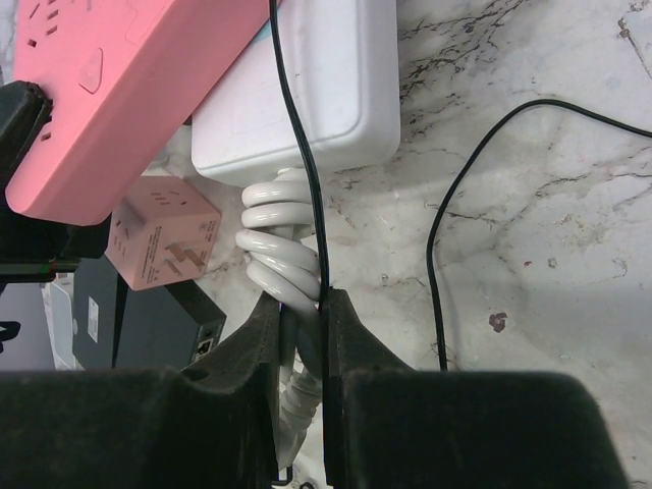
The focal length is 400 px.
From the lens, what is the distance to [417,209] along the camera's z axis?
0.652ft

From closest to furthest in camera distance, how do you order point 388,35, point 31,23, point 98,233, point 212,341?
point 388,35
point 31,23
point 98,233
point 212,341

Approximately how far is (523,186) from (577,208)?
2.2 centimetres

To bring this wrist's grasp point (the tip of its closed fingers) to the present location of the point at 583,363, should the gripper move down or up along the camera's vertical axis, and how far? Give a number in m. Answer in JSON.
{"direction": "down", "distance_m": 0.028}

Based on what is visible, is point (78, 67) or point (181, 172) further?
point (181, 172)

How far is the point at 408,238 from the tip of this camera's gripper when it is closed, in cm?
7.5

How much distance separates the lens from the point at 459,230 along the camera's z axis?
18.7 cm

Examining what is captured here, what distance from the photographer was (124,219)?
265 mm

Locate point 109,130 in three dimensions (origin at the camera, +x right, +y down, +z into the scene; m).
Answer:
(-0.077, -0.041, 0.139)

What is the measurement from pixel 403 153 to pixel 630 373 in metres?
0.132

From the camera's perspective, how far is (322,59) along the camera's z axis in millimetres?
124

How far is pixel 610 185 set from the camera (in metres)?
0.148

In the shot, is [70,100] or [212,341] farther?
[212,341]

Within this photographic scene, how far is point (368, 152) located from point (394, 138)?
0.012m

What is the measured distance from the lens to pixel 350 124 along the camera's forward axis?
11.9 centimetres

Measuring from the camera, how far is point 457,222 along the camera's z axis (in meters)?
0.187

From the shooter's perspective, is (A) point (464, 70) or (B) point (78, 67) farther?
(A) point (464, 70)

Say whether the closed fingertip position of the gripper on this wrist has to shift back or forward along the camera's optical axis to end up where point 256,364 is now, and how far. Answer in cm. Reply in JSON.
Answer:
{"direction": "back", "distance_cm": 6.8}

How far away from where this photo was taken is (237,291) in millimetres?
296

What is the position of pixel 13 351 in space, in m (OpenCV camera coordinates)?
(-0.481, 0.160, 0.602)

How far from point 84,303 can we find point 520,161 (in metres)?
0.435

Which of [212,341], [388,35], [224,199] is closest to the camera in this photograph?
[388,35]

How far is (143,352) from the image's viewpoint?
0.349 meters

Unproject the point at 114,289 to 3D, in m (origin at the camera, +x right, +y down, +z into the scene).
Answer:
(-0.199, 0.039, 0.368)

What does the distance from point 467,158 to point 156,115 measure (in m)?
0.130

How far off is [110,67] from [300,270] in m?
0.089

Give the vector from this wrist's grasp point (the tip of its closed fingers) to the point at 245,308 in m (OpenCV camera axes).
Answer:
(-0.056, 0.025, 0.144)
